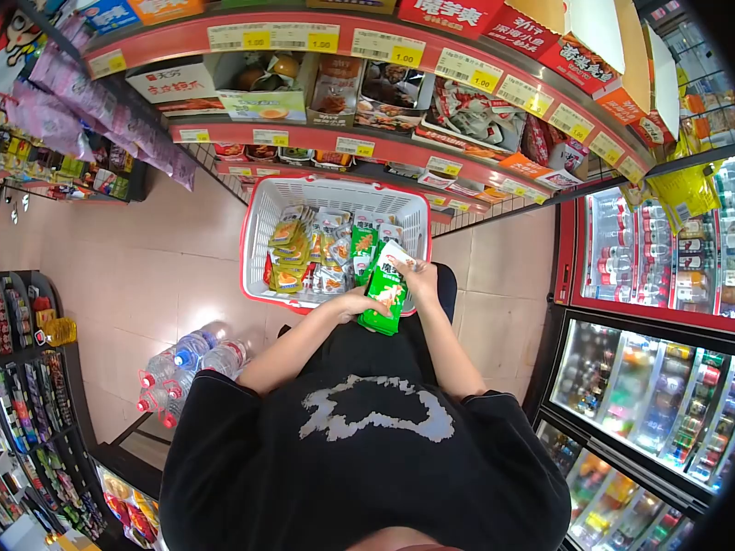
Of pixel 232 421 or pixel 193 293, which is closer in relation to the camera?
pixel 232 421

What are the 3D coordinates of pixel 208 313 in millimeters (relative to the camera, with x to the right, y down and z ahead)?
(-837, 206, 1321)

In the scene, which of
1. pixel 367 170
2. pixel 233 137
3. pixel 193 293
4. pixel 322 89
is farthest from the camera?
pixel 193 293

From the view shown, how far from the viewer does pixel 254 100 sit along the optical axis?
0.302 meters

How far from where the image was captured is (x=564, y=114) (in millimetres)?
207

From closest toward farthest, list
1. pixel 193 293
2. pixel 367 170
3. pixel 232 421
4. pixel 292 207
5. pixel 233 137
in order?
pixel 232 421 → pixel 233 137 → pixel 367 170 → pixel 292 207 → pixel 193 293

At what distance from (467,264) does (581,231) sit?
831mm

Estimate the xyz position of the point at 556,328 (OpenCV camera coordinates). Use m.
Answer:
(1.196, 0.329, 1.465)

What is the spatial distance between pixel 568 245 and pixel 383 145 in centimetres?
151.1

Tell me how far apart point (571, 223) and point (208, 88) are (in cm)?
189.4

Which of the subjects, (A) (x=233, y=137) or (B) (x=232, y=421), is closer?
(B) (x=232, y=421)

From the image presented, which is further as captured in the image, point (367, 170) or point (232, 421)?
point (367, 170)

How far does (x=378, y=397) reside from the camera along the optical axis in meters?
0.304

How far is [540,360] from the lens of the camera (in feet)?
5.075

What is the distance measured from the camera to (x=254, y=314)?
1332mm

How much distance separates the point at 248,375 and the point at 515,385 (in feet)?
5.862

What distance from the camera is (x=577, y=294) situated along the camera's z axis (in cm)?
137.8

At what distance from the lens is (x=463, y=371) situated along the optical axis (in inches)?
15.89

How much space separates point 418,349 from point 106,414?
221.1 centimetres

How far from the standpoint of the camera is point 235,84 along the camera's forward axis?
12.04 inches

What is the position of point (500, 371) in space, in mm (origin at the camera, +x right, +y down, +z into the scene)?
(857, 603, 1585)

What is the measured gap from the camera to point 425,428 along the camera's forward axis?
0.831 feet

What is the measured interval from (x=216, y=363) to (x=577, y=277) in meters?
1.991
